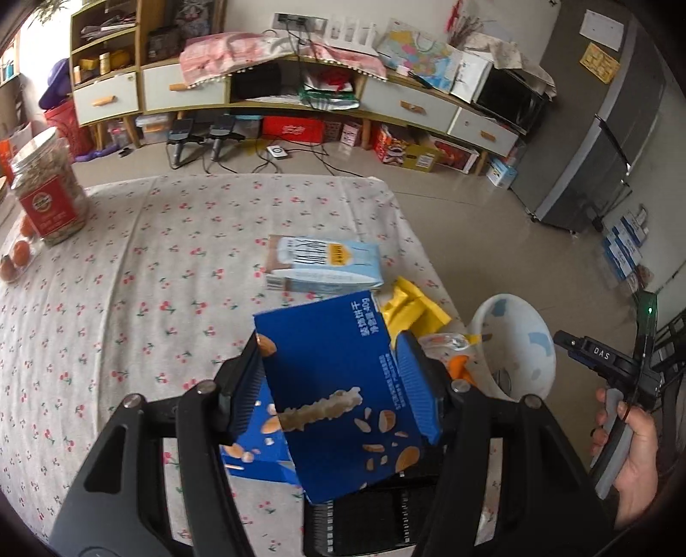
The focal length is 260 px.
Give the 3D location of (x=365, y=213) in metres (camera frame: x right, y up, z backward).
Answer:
(0.048, 0.080, -0.367)

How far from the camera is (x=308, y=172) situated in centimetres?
95.6

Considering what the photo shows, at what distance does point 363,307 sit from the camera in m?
0.114

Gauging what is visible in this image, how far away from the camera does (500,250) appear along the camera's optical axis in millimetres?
960

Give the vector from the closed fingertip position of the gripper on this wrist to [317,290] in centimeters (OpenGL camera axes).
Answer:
(-1.4, 1.3, -13.8)

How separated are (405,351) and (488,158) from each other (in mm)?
1766

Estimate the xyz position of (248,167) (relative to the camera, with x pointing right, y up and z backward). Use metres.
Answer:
(-0.316, 0.387, -0.912)

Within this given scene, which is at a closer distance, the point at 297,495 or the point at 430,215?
the point at 297,495

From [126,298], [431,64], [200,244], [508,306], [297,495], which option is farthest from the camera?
[431,64]

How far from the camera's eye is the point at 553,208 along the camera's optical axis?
111.0 cm

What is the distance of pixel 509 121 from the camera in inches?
38.72

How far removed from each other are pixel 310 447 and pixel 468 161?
1.586 meters

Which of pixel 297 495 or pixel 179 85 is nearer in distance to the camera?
pixel 297 495

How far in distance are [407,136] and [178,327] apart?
4.172 feet

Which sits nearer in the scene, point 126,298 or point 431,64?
point 126,298

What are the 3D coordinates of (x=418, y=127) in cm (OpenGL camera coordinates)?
(40.6, 66.9, -106.1)

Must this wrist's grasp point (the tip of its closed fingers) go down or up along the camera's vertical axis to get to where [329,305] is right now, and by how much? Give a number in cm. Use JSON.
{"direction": "up", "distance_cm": 1.9}

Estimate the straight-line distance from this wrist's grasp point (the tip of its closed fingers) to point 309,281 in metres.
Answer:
0.125

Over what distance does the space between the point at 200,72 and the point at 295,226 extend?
0.891 meters

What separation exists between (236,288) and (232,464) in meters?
0.171

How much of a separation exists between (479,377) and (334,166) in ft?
3.134

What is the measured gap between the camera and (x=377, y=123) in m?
1.076

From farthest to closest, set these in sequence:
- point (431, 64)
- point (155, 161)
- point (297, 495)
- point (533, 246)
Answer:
point (533, 246)
point (431, 64)
point (155, 161)
point (297, 495)

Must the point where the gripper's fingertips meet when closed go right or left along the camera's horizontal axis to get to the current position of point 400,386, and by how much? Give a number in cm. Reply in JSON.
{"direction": "right", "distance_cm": 2.8}

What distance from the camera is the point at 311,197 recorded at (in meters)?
0.365

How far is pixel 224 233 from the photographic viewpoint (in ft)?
0.976

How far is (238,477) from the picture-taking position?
154mm
